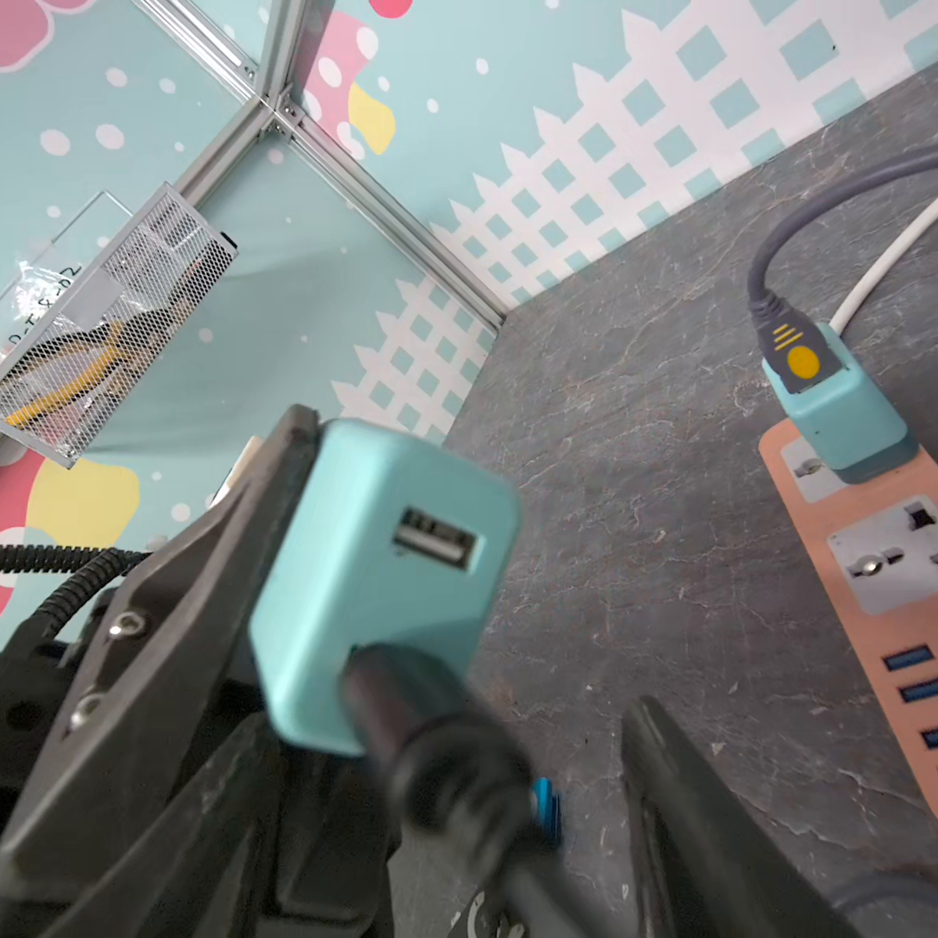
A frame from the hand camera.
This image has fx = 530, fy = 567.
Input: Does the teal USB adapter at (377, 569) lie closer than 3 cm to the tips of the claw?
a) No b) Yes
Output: a
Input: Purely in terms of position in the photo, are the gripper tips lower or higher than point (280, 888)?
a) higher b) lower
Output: a
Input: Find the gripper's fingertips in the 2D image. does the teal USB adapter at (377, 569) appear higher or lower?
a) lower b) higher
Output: b
